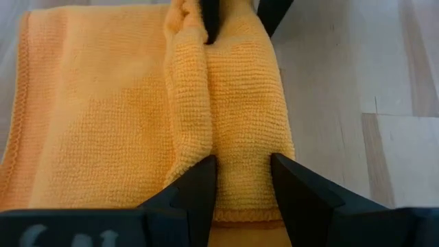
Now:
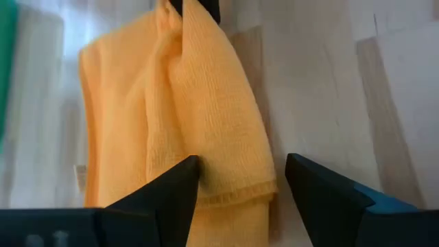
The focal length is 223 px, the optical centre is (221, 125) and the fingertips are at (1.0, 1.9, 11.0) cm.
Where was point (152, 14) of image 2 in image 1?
[160, 9]
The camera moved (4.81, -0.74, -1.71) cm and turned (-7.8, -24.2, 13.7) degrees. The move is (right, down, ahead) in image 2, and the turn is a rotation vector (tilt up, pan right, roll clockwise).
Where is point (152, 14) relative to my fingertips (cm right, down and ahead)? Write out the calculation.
In image 1: (160, 9)
Lens distortion: small
Corrected for the turn = (160, 9) rotated by (7.8, 24.2, -13.7) degrees = (224, -18)
Shift in x = 224 - 152 = 72 px
Pixels from centre = 224 - 221 = 3 px
Depth = (focal length * move right - pixels from centre * move ahead) / shift = (223 * 4.81 - 3 * (-1.71)) / 72 = (1072.63 - (-5.13)) / 72 = 1077.76 / 72 = 15.0 cm
Right of the camera = (x - centre x) * depth / focal length = (152 - 221) * 15.0 / 223 = -4.6 cm
Down from the camera = (y - centre y) * depth / focal length = (14 - 125) * 15.0 / 223 = -7.5 cm
Offset = (right, down, depth) - fingertips = (-4.6, -7.5, 15.0) - (1.0, 1.9, 11.0) = (-5.6, -9.4, 4.0) cm
If I closed now, would that point be between the fingertips? no
